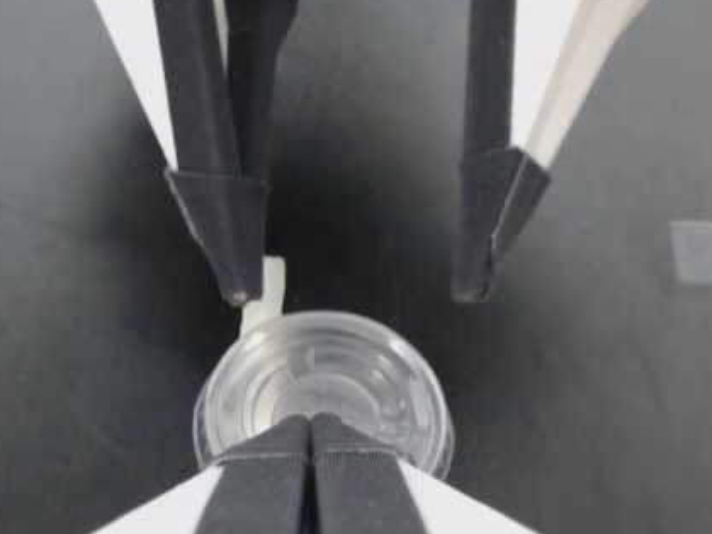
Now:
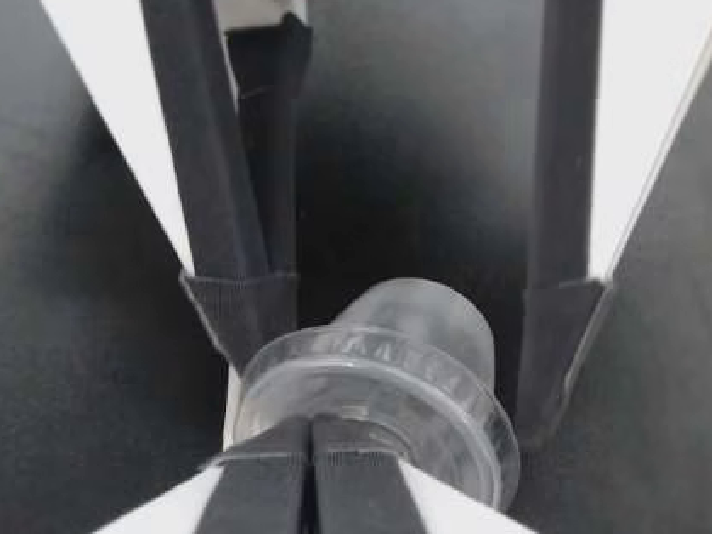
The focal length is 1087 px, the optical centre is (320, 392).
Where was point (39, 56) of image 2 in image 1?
[61, 159]
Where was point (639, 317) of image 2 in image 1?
[595, 388]
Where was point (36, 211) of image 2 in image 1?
[59, 296]
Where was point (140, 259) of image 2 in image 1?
[151, 338]
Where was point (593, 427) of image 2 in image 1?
[555, 486]
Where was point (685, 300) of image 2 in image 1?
[636, 372]
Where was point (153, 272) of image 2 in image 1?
[163, 350]
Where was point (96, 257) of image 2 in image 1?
[112, 337]
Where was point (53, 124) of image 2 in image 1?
[74, 219]
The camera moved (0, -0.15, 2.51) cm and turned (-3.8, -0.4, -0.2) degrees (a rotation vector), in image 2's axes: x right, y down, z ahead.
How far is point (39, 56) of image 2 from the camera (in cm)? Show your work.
Same point in image 1: (61, 159)
Lens distortion: small
With the camera's turn undone = (61, 159) rotated by (3.8, 0.4, 0.2) degrees = (66, 82)
Parallax in x = 66 - 39 = 27 px
Pixels from centre = 66 - 320 = -254 px
Depth = (focal length × move right - pixels from centre × move ahead) / parallax = (1087 × 0 - (-254) × 2.51) / 27 = (0 - (-637.54)) / 27 = 637.54 / 27 = 23.6 cm
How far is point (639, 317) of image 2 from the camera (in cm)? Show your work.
Same point in image 1: (595, 388)
Lens distortion: small
With the camera's turn undone = (595, 388) rotated by (3.8, 0.4, 0.2) degrees = (604, 317)
Parallax in x = 604 - 639 = -35 px
Pixels from centre = 604 - 320 = 284 px
Depth = (focal length × move right - pixels from centre × move ahead) / parallax = (1087 × 0 - 284 × 2.51) / (-35) = (0 - 712.84) / (-35) = -712.84 / (-35) = 20.4 cm
